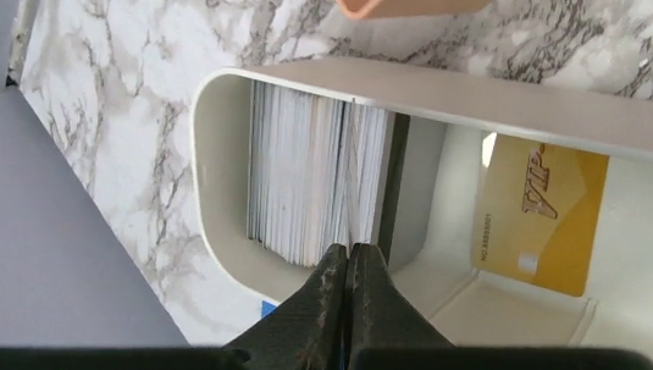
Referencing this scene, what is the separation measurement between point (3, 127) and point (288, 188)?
16.72 inches

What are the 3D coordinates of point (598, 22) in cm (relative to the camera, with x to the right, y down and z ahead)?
(10.5, -6.3, 19.3)

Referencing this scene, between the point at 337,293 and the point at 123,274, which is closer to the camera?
the point at 337,293

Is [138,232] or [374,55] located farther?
[138,232]

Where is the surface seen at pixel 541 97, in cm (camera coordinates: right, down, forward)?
(8.0, -3.3, 19.0)

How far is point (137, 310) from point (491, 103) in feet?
1.39

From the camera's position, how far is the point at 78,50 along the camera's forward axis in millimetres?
434

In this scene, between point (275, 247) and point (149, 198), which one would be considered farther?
point (149, 198)

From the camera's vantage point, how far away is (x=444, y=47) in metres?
0.24

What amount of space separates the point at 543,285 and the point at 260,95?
0.501ft

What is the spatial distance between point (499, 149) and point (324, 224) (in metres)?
0.09

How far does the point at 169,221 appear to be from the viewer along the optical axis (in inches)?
16.56

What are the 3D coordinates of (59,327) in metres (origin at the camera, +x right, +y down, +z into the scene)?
(-0.222, 0.119, 0.463)

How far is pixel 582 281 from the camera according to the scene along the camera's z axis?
221mm

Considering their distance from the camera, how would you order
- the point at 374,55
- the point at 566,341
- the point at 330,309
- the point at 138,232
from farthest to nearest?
the point at 138,232 > the point at 374,55 > the point at 566,341 > the point at 330,309

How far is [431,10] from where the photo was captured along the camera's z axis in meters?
0.19

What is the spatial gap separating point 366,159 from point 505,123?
7.0cm

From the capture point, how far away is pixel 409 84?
0.643ft

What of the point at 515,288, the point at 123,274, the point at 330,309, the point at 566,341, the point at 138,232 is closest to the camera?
the point at 330,309

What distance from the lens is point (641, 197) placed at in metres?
0.20

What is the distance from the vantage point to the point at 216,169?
0.25m

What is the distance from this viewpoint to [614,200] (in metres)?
0.20

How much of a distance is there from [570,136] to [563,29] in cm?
8.4
